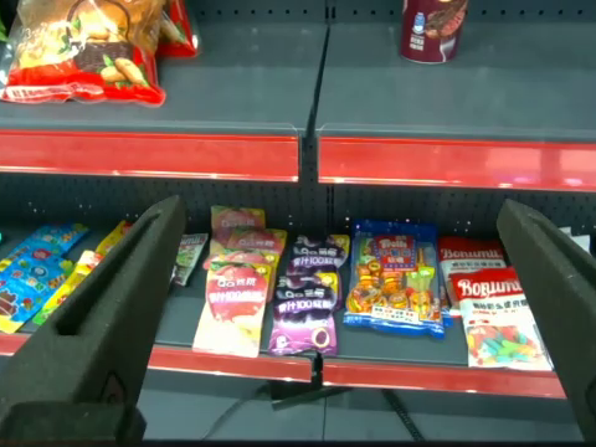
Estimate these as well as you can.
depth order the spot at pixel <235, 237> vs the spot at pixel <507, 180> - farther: The spot at pixel <235, 237>.
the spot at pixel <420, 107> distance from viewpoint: 37.1 centimeters.
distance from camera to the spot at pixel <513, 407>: 89.6 centimeters.
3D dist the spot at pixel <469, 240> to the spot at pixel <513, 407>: 44.5 centimeters.
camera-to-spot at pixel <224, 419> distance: 94.6 centimeters.
